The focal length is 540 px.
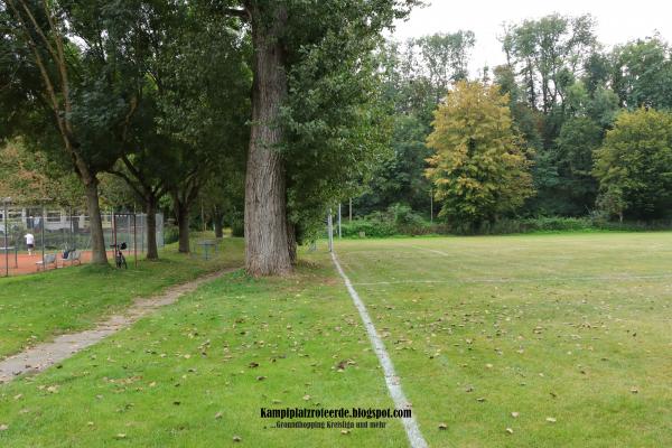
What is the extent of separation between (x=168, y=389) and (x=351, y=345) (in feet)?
9.17

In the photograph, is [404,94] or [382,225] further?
[404,94]

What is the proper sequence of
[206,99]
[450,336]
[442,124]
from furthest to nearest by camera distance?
1. [442,124]
2. [206,99]
3. [450,336]

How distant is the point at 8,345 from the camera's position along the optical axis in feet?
27.8

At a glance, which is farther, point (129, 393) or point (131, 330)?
point (131, 330)

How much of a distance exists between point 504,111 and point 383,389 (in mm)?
57461

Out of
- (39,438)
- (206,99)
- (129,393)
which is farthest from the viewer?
(206,99)

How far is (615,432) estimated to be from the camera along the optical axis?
4523mm

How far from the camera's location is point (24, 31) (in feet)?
55.2

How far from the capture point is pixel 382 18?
16.2 metres

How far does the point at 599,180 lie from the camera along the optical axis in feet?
213

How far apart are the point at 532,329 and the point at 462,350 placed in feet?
6.48

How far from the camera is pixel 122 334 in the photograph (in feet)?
31.1

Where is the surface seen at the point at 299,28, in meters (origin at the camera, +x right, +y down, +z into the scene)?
(-1.03, -5.54, 15.31)

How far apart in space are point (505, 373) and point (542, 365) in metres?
0.64

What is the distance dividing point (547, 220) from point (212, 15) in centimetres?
5425

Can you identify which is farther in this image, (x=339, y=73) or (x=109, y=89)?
(x=109, y=89)

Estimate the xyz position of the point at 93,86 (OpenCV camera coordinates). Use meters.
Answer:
(-8.27, -4.68, 18.42)

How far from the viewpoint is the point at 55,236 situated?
84.3ft

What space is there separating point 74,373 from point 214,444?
3180 mm

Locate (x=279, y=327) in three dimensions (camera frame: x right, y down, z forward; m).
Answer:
(-0.98, 1.79, 9.34)

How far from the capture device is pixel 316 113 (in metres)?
14.5

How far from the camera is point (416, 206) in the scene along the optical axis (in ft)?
232
